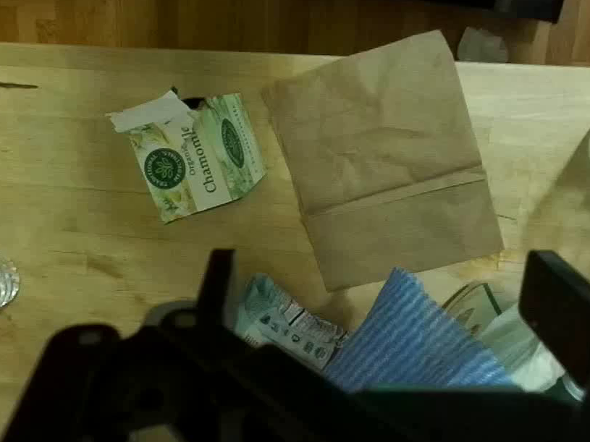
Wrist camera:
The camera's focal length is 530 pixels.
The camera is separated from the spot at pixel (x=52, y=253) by 54.9 cm.
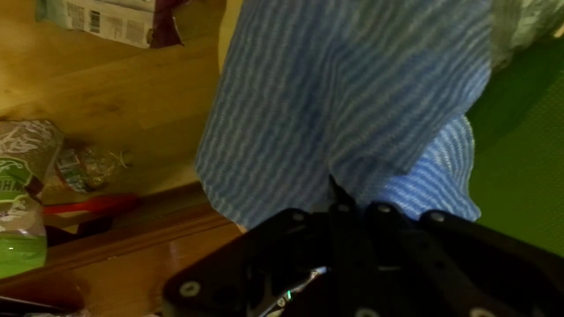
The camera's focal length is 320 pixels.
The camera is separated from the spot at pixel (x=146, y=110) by 46.4 cm.
